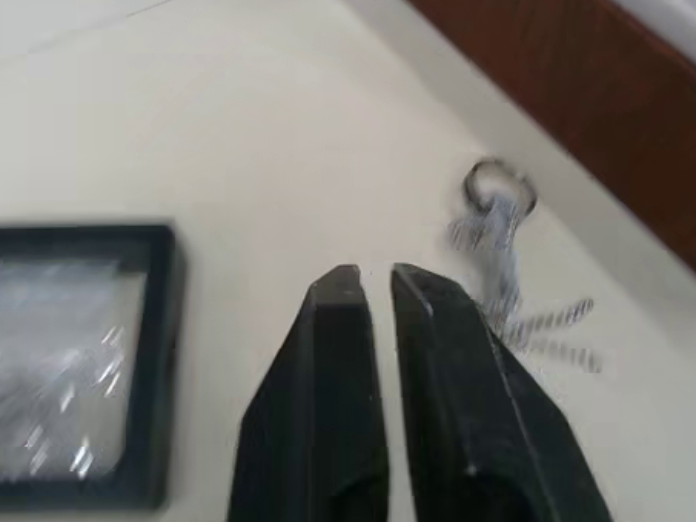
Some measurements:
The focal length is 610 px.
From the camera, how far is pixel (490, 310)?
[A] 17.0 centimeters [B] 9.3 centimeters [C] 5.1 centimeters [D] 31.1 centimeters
A
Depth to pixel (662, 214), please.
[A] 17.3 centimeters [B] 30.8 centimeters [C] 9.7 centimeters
A
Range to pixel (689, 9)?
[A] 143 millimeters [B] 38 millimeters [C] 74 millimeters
A
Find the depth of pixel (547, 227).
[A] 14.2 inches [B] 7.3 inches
B
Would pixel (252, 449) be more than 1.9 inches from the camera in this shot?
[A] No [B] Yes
B
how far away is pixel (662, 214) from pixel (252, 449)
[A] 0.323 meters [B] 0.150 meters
B
